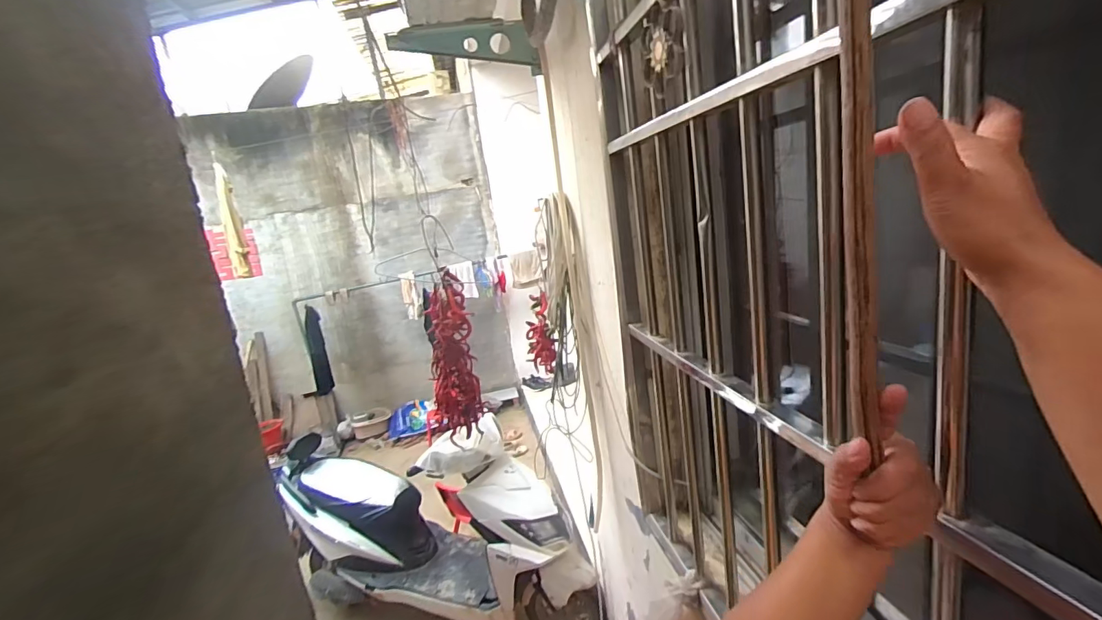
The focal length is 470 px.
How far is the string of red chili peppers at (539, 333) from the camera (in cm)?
156.0
